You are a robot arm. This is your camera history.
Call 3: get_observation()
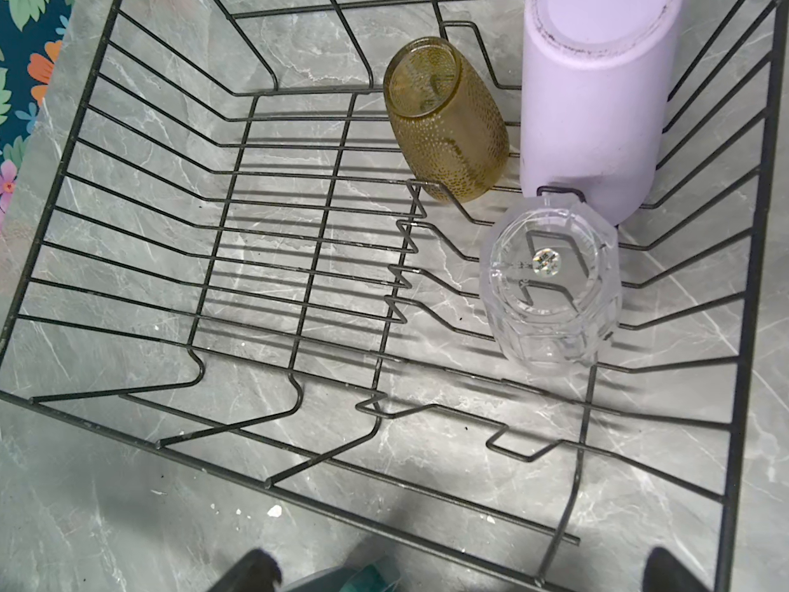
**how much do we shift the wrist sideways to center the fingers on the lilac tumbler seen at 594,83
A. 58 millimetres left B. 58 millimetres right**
B

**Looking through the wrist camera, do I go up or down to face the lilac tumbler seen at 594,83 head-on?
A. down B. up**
B

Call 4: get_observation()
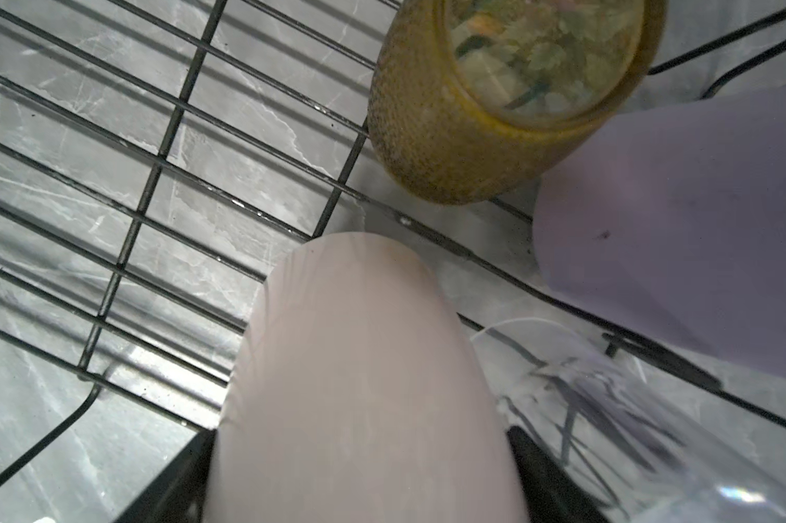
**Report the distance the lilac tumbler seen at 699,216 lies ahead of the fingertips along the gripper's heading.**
20 millimetres

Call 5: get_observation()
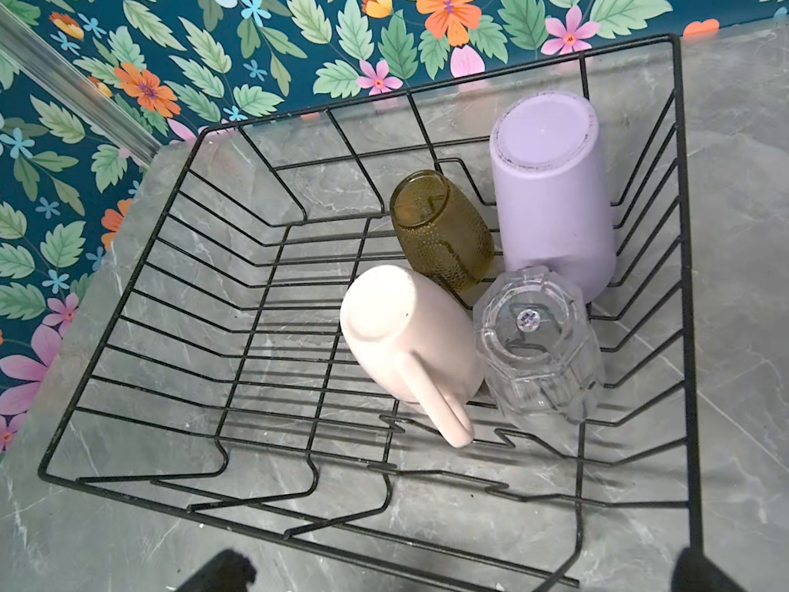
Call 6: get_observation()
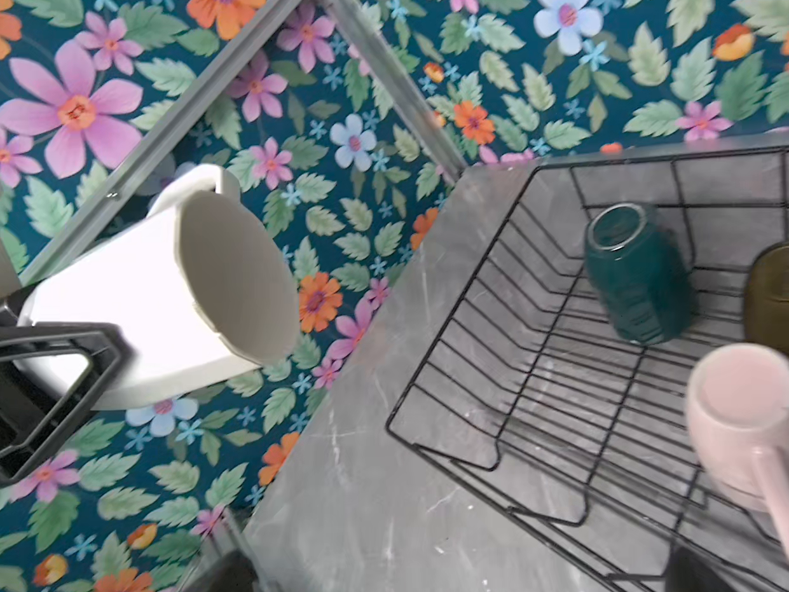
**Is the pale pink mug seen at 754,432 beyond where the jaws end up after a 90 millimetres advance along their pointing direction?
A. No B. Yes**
B

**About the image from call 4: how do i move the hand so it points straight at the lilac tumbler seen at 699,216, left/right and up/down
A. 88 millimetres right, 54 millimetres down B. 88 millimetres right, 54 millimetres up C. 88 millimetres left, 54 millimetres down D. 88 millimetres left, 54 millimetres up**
B

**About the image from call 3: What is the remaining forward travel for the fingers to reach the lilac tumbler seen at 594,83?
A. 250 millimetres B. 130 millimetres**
B

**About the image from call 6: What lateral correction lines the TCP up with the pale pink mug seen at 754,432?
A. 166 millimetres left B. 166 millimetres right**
B

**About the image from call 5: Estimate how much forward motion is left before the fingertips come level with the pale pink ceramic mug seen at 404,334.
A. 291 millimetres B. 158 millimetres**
B

